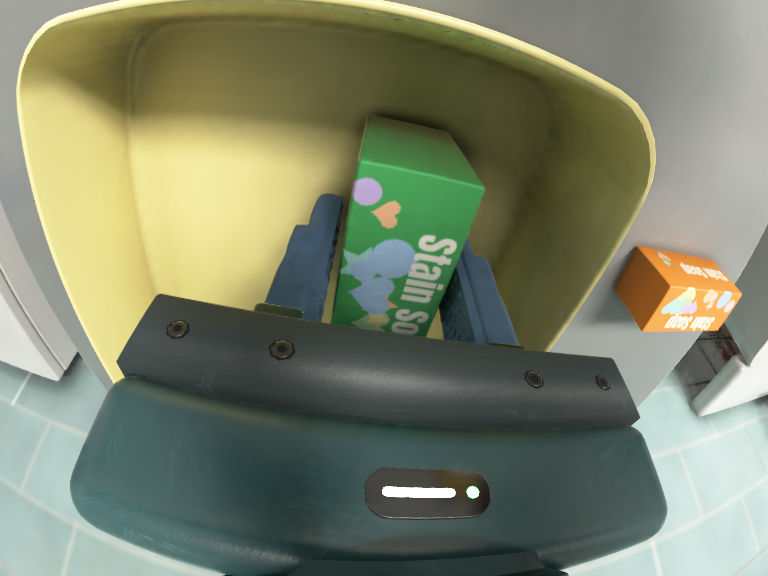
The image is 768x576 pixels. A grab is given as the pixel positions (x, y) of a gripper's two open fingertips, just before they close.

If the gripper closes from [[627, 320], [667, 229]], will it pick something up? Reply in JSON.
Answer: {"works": true}

